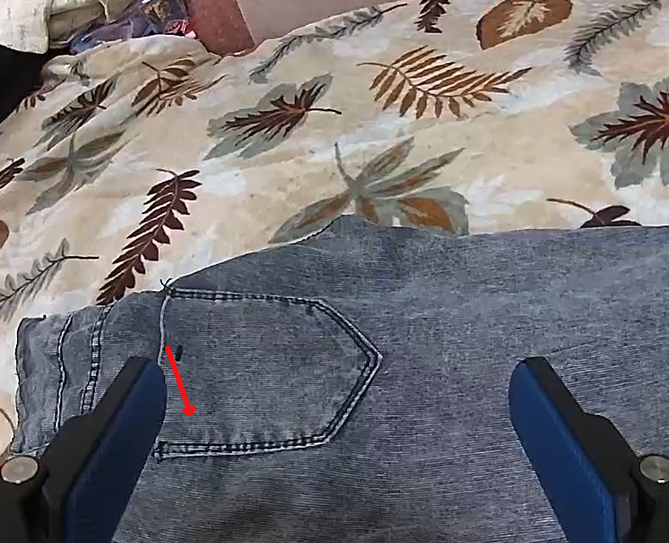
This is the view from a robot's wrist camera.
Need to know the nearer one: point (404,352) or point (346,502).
Point (346,502)

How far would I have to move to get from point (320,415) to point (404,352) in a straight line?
60 millimetres

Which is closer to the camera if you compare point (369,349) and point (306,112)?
Point (369,349)

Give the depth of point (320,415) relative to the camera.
279 millimetres

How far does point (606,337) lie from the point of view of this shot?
262 millimetres

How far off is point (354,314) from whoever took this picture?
318 millimetres

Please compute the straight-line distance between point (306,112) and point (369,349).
319 millimetres

